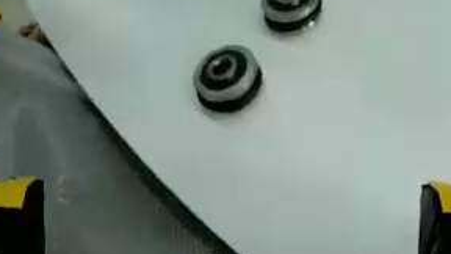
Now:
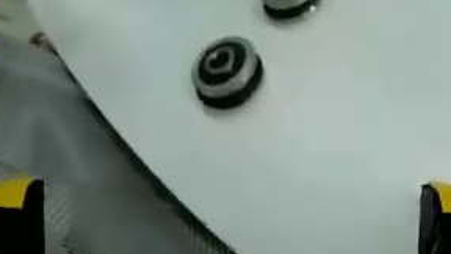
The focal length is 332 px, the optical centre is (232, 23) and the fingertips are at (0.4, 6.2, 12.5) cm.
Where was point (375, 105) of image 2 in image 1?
[370, 115]
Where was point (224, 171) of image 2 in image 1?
[225, 173]
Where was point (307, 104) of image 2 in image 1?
[305, 112]
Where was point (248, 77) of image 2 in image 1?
[249, 84]
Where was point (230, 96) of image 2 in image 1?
[232, 101]
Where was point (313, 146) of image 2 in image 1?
[311, 152]
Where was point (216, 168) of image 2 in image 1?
[217, 170]
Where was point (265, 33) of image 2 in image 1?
[265, 44]
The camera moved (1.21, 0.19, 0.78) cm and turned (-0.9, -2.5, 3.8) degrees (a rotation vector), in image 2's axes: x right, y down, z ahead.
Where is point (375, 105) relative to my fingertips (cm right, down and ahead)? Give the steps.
In image 1: (370, 115)
Lens distortion: too large to triangulate
Estimated depth ≈ 15.3 cm
Right of the camera ≈ 7.2 cm
Down from the camera ≈ 4.1 cm
Offset = (right, down, depth) - fingertips = (7.2, 4.1, 15.3) - (0.4, 6.2, 12.5) = (6.8, -2.1, 2.8) cm
Between the fingers? no
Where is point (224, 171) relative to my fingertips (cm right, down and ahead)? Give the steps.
In image 1: (225, 173)
Lens distortion: noticeable, but triangulation still works here
Without the rotation = (225, 173) rotated by (0.9, 2.5, -3.8) degrees = (249, 167)
Shift in x = 249 - 224 = 25 px
Pixels from centre = 249 - 232 = 17 px
Depth = (focal length × move right - pixels from centre × move ahead) / shift = (332 × 1.21 - 17 × 0.78) / 25 = (401.72 - 13.26) / 25 = 388.46 / 25 = 15.5 cm
Right of the camera ≈ -0.4 cm
Down from the camera ≈ 7.5 cm
Offset = (right, down, depth) - fingertips = (-0.4, 7.5, 15.5) - (0.4, 6.2, 12.5) = (-0.8, 1.3, 3.0) cm
Between the fingers? no
